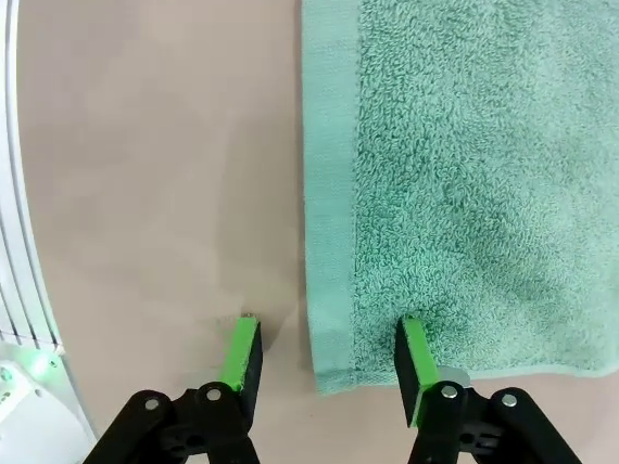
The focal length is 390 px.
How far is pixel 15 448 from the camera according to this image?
0.272 metres

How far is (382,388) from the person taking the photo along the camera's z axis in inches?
6.42

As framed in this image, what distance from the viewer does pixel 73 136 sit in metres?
0.125

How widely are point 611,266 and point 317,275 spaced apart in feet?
0.434

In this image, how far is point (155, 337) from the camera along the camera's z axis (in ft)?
0.511

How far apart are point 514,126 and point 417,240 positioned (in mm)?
54

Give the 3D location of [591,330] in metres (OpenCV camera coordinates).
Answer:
(0.136, 0.047, 0.152)

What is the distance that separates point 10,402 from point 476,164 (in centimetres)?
46.2

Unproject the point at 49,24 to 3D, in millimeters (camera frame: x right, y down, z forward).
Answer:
(-97, -78, 109)

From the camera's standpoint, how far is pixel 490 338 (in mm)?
153

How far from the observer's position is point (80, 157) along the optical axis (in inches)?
5.06

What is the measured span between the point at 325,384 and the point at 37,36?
184mm

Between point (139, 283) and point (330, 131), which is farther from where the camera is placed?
point (139, 283)

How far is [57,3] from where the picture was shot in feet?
0.350

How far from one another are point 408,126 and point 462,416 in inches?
3.51

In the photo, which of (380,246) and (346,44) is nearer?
(346,44)

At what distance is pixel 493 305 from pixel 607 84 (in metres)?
0.101

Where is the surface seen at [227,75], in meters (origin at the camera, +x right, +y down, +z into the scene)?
(-0.026, -0.050, 0.118)

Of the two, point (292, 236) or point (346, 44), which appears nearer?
point (346, 44)

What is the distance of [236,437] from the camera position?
83 millimetres

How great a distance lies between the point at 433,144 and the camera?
0.410 ft
